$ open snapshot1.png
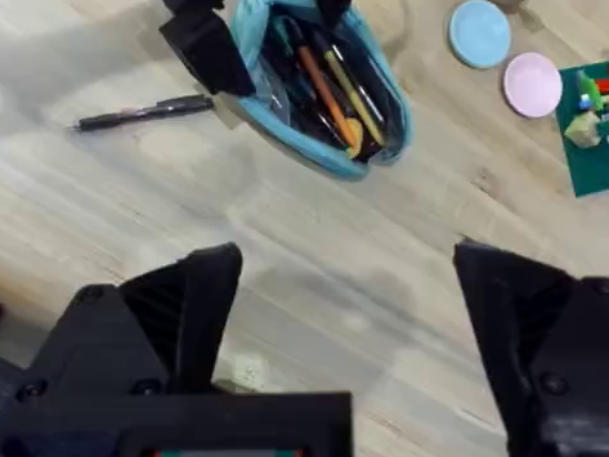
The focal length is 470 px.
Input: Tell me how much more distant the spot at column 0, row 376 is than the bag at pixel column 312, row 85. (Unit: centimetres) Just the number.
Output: 71.4
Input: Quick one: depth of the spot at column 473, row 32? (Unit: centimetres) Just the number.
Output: 53.8
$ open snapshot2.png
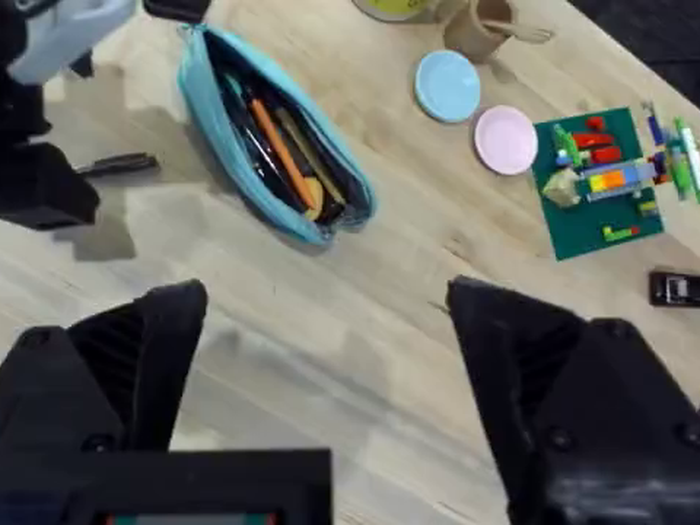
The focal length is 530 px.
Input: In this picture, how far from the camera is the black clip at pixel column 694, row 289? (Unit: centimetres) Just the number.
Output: 63.6
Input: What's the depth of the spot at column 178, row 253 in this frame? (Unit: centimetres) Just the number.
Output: 49.4
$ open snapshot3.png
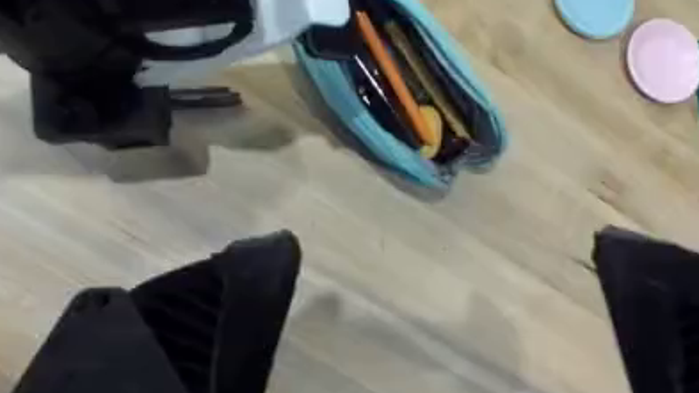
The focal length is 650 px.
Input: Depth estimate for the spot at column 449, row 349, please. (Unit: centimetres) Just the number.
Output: 51.9
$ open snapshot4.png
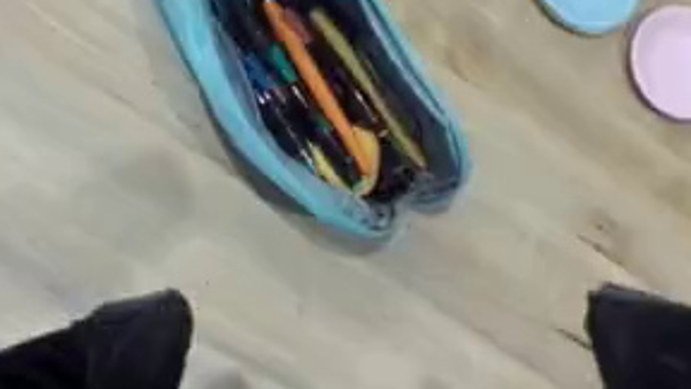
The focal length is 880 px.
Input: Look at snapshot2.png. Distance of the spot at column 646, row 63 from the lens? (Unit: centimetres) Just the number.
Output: 186.3
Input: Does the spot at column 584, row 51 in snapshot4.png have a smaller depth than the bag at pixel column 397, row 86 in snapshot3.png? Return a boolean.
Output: false
